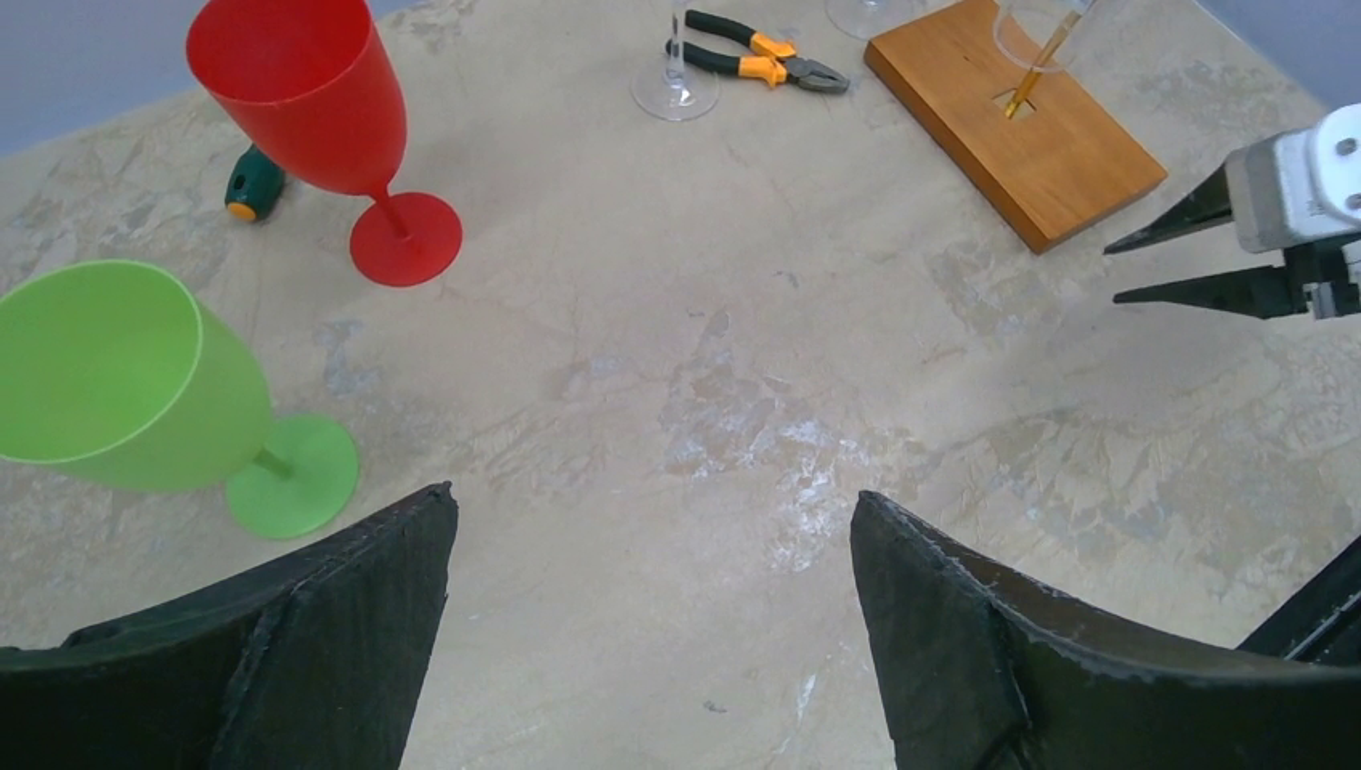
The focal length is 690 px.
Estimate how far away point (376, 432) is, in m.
0.414
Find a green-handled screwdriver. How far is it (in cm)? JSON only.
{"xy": [257, 177], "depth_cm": 45.3}
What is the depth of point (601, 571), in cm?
39.0
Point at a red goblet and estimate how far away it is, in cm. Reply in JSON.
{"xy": [291, 64], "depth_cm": 34.7}
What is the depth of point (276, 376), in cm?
42.4
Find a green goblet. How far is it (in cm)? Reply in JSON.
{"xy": [134, 392], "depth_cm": 30.8}
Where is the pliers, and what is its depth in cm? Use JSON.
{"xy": [777, 64], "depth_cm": 52.3}
